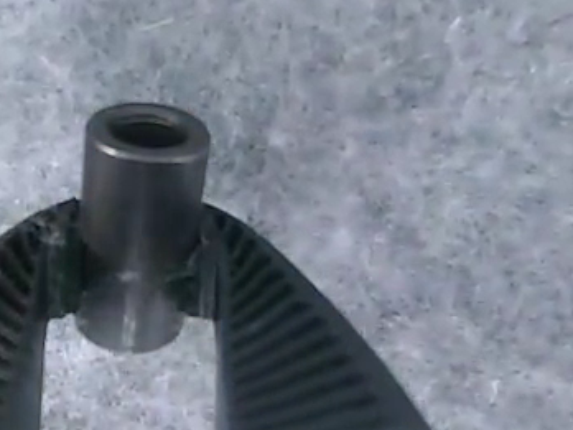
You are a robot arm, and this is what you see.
Please work out how wide the upright black sleeve is. Use inches.
Edge to edge, the upright black sleeve spans 0.7 inches.

From end to end, how long is the upright black sleeve, in inches?
The estimated length of the upright black sleeve is 1.5 inches.

